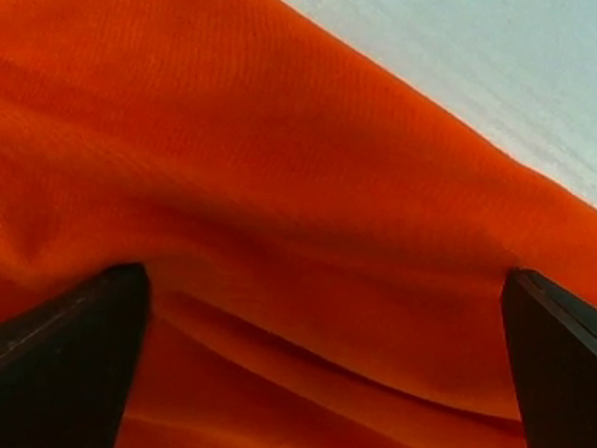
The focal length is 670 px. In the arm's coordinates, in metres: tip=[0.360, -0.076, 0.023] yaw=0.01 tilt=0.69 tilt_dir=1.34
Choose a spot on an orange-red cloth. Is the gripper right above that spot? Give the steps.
Orange-red cloth: at (53, 96)
Going straight down, the gripper lands at: (316, 272)
Gap right in the picture ≈ -0.055 m
Gap up in the picture ≈ 0.041 m
Picture right, in the arm's axes = (cos(yaw), sin(yaw)) = (cos(0.01), sin(0.01)) = (1.000, 0.010)
Picture up, in the arm's axes = (-sin(yaw), cos(yaw)) = (-0.010, 1.000)
Move = gap right × picture right + gap up × picture up = -0.055 × (1.000, 0.010) + 0.041 × (-0.010, 1.000) = (-0.055, 0.040) m
New position = tip + move = (0.360, -0.076) + (-0.055, 0.040) = (0.305, -0.036) m
Length of the move = √((-0.055)² + 0.040²) = 0.068 m
Lined up (within 0.02 m)? 0.068 ≥ 0.02, so no
